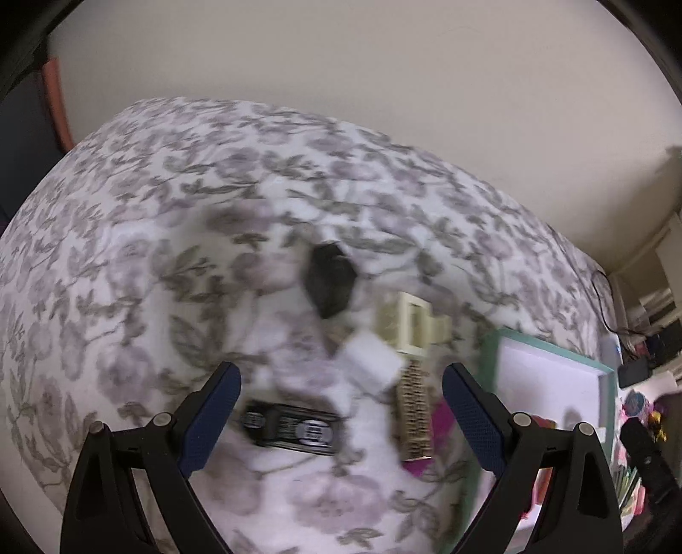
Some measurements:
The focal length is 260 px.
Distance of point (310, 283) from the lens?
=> 21.4 cm
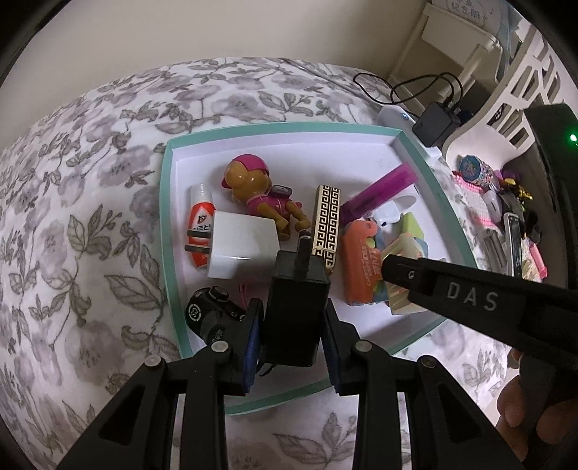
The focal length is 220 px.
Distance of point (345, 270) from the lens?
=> 17.4 cm
